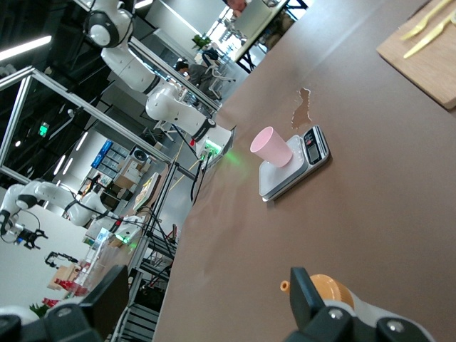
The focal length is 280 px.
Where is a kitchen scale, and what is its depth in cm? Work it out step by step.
Pixel: (309, 147)
Edge pixels: (259, 185), (324, 138)
Size in the image = sqrt((324 - 259)**2 + (185 - 138)**2) = 80 px
Physical size ~ 19.8 cm
Distance = focal length * physical size / size in the image = 280 * 19.8 / 80 = 69.3 cm
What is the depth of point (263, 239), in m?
0.635
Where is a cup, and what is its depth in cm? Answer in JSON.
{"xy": [268, 145], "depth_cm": 63.1}
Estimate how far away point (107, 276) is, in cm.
13.3
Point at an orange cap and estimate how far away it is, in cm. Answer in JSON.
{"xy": [330, 288], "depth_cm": 24.1}
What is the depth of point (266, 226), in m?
0.657
